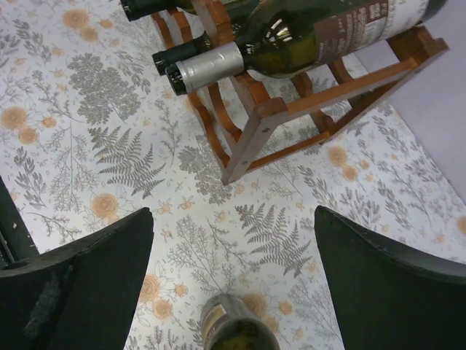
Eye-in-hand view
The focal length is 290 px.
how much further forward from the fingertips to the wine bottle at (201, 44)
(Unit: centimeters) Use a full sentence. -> The approach-axis offset between the TCP and the wine bottle at (201, 44) is 30.2cm.
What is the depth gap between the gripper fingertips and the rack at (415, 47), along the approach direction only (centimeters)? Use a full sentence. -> Along where the gripper points, the separation between its tips and the rack at (415, 47) is 22.7cm.
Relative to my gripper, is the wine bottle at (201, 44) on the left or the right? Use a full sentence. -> Relative to my fingers, the wine bottle at (201, 44) is on my left.
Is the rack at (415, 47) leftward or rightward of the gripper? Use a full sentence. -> To reach the rack at (415, 47), the hand has to go right.
